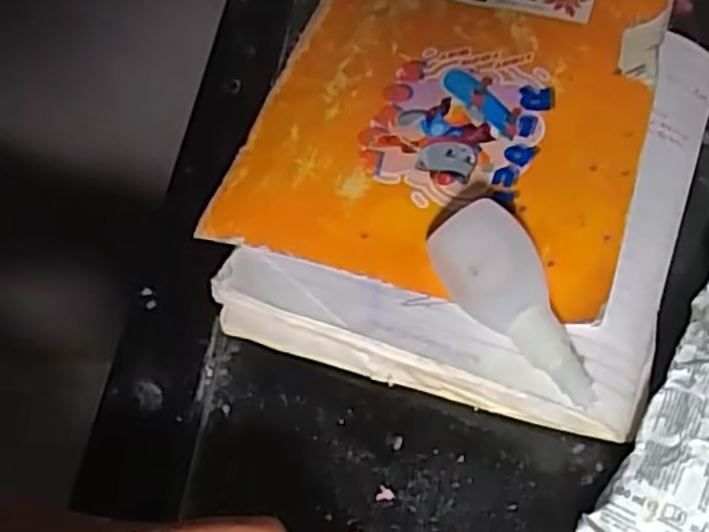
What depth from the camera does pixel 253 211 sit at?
0.321m

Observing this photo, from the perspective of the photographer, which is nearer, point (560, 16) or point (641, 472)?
point (641, 472)

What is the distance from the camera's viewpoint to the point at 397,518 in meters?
0.261

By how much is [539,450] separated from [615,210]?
0.331ft

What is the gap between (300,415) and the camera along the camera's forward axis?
283 mm

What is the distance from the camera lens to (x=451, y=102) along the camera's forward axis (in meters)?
0.347

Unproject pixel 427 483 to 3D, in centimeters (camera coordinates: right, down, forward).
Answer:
(2.5, 7.4, 26.8)

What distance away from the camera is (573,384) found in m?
0.257

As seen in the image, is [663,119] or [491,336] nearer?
[491,336]

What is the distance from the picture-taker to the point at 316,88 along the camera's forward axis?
0.354 metres

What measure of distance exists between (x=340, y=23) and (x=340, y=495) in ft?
0.714

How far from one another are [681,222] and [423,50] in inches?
5.51

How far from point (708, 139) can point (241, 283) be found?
21.9 cm

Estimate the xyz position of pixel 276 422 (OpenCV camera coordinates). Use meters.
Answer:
(-0.026, 0.055, 0.282)

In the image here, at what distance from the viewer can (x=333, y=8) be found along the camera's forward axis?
1.241 feet

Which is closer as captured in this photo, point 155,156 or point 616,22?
point 616,22

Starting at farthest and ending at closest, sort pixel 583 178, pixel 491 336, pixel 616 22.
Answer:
pixel 616 22, pixel 583 178, pixel 491 336

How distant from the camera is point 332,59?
0.362 meters

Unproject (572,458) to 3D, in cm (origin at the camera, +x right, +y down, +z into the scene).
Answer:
(7.7, 6.7, 27.1)

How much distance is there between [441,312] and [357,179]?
7.0cm

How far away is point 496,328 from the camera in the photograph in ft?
0.908

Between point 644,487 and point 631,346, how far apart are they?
54 mm

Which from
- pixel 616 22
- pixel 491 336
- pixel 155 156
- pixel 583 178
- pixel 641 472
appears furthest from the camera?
pixel 155 156
